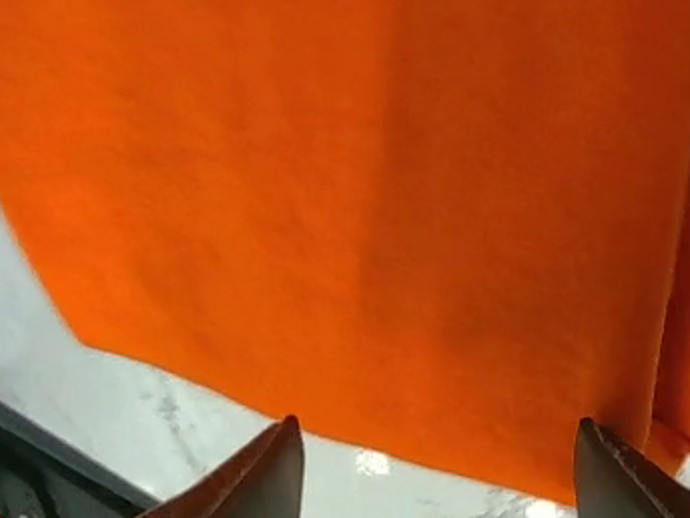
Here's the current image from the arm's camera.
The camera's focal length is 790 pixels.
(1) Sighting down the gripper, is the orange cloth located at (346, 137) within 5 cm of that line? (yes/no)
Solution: yes
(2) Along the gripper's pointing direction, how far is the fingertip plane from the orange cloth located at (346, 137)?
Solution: 5.7 cm
